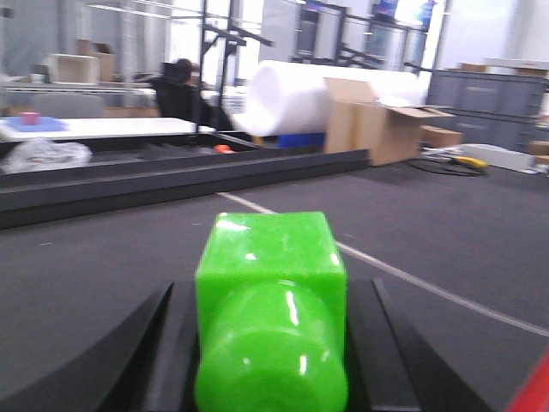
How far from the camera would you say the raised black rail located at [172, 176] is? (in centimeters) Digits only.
118.6
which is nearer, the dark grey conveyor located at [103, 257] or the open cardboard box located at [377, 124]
dark grey conveyor
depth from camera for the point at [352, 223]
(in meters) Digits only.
1.115
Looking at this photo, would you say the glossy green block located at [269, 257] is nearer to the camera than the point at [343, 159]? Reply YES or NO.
YES
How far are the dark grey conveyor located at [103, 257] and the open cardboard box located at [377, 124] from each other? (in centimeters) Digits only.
128.1
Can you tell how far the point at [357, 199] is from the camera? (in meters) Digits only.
1.300
